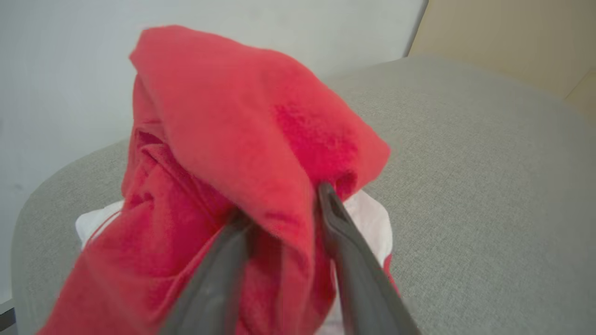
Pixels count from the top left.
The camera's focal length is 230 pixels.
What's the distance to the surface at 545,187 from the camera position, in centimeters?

25.0 centimeters.

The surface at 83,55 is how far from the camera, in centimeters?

26.6 centimeters.

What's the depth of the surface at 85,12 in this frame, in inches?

9.6 inches.

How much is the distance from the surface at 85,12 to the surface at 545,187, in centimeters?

55.8 centimeters.

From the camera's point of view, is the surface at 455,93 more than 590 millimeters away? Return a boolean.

False

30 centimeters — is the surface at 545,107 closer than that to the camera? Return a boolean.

False

